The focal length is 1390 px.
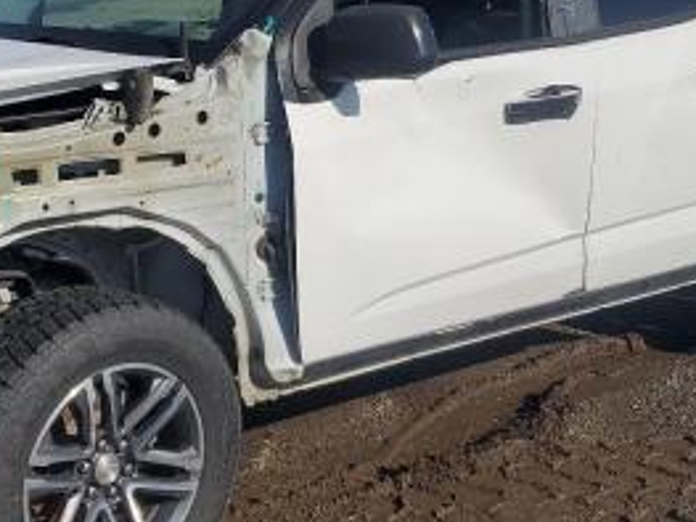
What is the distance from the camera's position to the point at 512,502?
14.6 feet

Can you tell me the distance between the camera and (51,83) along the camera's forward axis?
3538 millimetres

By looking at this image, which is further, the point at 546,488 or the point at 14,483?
the point at 546,488

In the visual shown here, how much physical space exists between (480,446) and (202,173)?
1712 mm

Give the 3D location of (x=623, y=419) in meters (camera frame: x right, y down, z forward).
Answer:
(1.01, 0.58, 5.22)

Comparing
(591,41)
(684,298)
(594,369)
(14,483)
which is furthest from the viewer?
(684,298)

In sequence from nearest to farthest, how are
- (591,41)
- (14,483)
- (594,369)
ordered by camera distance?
(14,483) < (591,41) < (594,369)

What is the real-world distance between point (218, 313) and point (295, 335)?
243 mm

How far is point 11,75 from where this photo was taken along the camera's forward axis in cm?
365

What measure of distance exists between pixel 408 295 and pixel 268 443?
1026mm

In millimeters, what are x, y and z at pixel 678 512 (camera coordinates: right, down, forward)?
(1022, 778, 4398)

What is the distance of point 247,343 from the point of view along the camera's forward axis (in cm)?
398

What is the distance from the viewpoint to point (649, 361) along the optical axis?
5.93 metres

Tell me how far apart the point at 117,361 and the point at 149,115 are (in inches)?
25.8

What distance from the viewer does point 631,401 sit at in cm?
542

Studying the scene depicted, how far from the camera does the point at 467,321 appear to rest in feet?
14.8

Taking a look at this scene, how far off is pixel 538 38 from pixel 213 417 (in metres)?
1.70

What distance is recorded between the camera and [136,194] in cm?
363

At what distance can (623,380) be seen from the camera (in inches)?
223

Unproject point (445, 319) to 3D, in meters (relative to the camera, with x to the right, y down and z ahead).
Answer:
(0.31, 0.18, 4.41)

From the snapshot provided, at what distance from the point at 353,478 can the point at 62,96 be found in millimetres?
1686

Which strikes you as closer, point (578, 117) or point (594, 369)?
point (578, 117)

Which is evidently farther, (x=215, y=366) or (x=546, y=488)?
(x=546, y=488)
